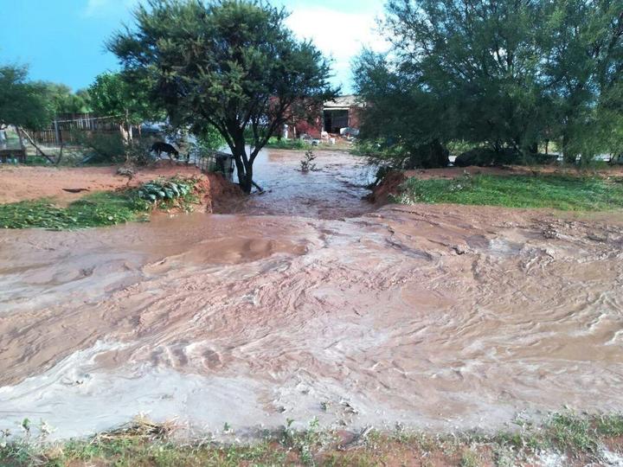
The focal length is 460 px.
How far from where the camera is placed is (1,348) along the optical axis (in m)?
4.52

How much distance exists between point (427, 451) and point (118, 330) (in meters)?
3.38

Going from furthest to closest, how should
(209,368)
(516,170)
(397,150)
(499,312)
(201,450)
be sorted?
1. (397,150)
2. (516,170)
3. (499,312)
4. (209,368)
5. (201,450)

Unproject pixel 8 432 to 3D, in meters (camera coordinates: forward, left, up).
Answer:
(3.01, 1.99, -1.31)

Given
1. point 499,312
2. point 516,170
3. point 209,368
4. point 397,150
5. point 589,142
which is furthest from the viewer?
point 397,150

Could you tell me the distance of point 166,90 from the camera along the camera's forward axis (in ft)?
44.3

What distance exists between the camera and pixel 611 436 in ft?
10.3

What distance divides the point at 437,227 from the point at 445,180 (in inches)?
150

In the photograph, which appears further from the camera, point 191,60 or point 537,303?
point 191,60

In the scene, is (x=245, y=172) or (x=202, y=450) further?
(x=245, y=172)

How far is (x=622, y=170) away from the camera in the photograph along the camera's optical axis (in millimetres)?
13383

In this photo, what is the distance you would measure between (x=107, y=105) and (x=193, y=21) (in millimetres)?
12441

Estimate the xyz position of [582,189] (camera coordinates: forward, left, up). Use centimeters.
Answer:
(1139, -672, 108)

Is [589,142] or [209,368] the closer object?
[209,368]

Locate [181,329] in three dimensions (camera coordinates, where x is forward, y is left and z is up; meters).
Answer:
(4.89, 1.38, -1.03)

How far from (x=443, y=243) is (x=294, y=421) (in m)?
5.23

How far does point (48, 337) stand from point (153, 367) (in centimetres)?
137

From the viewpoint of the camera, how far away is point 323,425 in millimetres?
3242

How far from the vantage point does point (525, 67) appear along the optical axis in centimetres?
1159

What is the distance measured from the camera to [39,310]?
5301mm

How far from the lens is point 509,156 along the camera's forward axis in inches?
584

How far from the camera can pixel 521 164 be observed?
14391 millimetres

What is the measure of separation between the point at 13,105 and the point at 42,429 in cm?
1807
